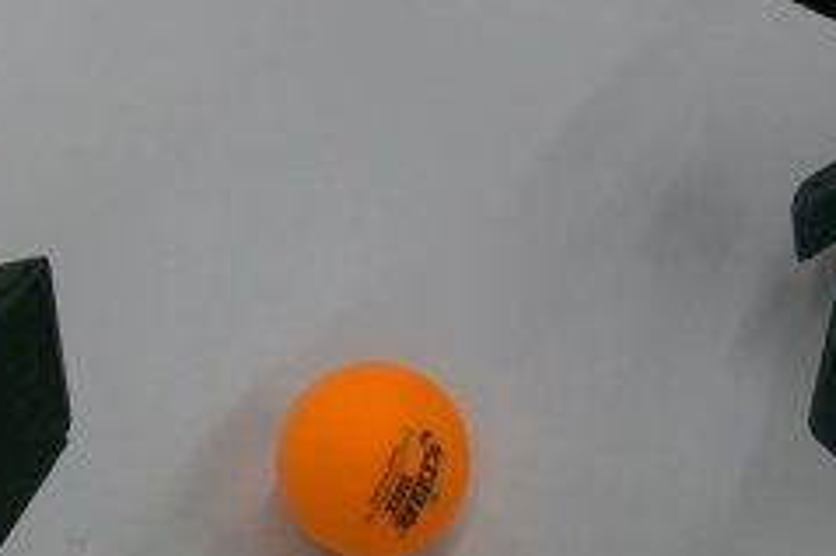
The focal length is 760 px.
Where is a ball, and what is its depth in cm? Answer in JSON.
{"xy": [376, 459], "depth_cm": 14.2}
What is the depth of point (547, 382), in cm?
20.7
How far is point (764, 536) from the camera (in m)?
0.190
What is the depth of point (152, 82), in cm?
25.3
